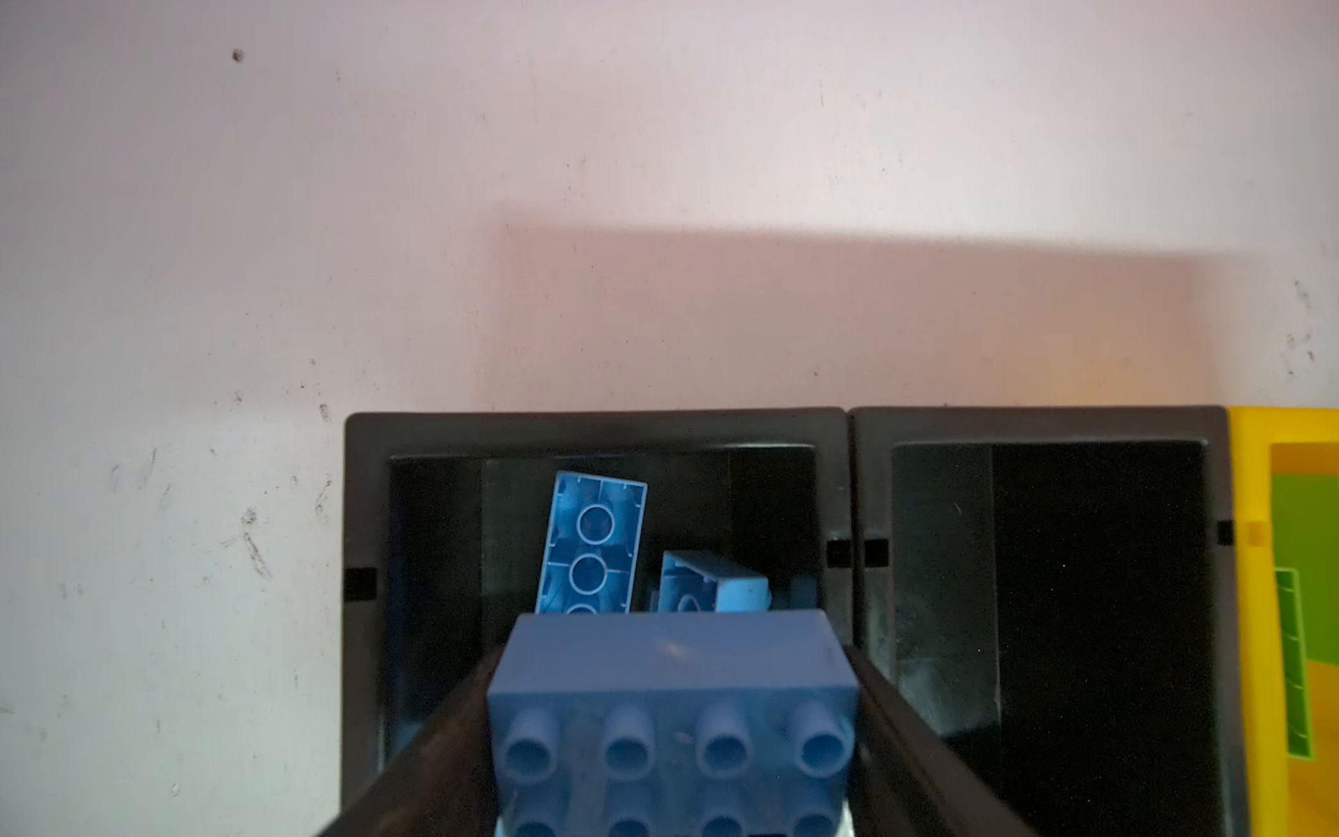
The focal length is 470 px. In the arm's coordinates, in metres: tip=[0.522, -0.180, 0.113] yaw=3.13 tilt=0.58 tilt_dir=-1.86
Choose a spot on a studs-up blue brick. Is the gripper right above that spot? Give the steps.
Studs-up blue brick: pixel (671, 725)
Spot straight below the gripper: (671, 676)
Gap right in the image ≈ -0.004 m
Gap up in the image ≈ 0.003 m
Image right, in the arm's axes = (cos(yaw), sin(yaw)) = (cos(3.13), sin(3.13)) = (-1.000, 0.012)
Image up, in the arm's axes = (-sin(yaw), cos(yaw)) = (-0.012, -1.000)
Move = gap right * image right + gap up * image up = -0.004 * (-1.000, 0.012) + 0.003 * (-0.012, -1.000) = (0.004, -0.003) m
Goal = tip + move = (0.522, -0.180) + (0.004, -0.003) = (0.526, -0.183) m
Distance to move = sqrt(0.004^2 + (-0.003)^2) = 0.005 m
Lined up (within 0.02 m)? 0.005 < 0.02, so yes
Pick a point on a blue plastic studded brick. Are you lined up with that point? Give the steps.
Blue plastic studded brick: pixel (597, 510)
Spot straight below the gripper: (671, 676)
Gap right in the image ≈ -0.014 m
Gap up in the image ≈ 0.024 m
Image right, in the arm's axes = (cos(yaw), sin(yaw)) = (cos(3.13), sin(3.13)) = (-1.000, 0.012)
Image up, in the arm's axes = (-sin(yaw), cos(yaw)) = (-0.012, -1.000)
Move = gap right * image right + gap up * image up = -0.014 * (-1.000, 0.012) + 0.024 * (-0.012, -1.000) = (0.014, -0.024) m
Goal = tip + move = (0.522, -0.180) + (0.014, -0.024) = (0.536, -0.204) m
Distance to move = sqrt(0.014^2 + (-0.024)^2) = 0.028 m
Lined up (within 0.02 m)? 0.028 >= 0.02, so no
